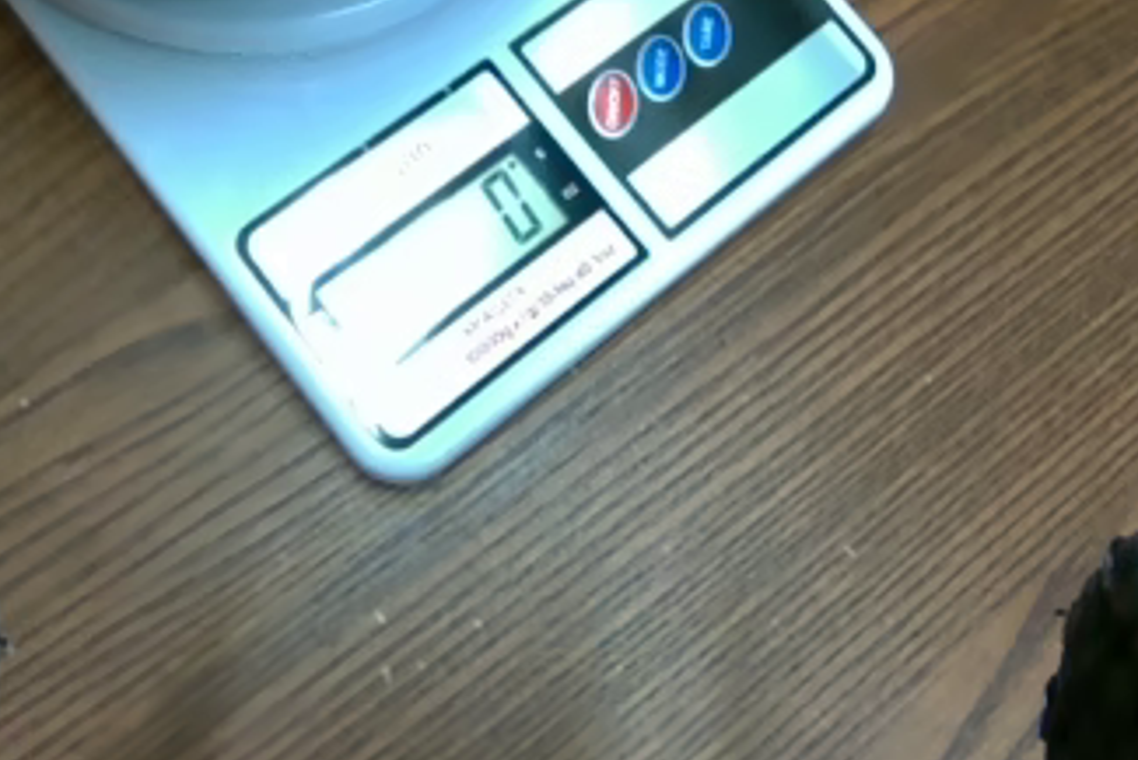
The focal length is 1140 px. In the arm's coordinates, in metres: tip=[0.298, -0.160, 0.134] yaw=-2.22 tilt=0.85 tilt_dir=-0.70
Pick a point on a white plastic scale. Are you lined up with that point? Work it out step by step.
White plastic scale: pixel (442, 183)
Going straight down, the gripper lands at: (495, 657)
Error right in the picture ~ -0.014 m
Error up in the picture ~ 0.093 m
Picture right, in the arm's axes = (cos(yaw), sin(yaw)) = (cos(-2.22), sin(-2.22)) = (-0.605, -0.797)
Picture up, in the arm's axes = (-sin(yaw), cos(yaw)) = (0.797, -0.605)
Move = error right * picture right + error up * picture up = -0.014 * (-0.605, -0.797) + 0.093 * (0.797, -0.605) = (0.083, -0.045) m
Target = tip + move = (0.298, -0.160) + (0.083, -0.045) = (0.381, -0.205) m
Distance to move = sqrt(0.083**2 + (-0.045)**2) = 0.094 m
Lined up (within 0.02 m)? 0.094 >= 0.02, so no
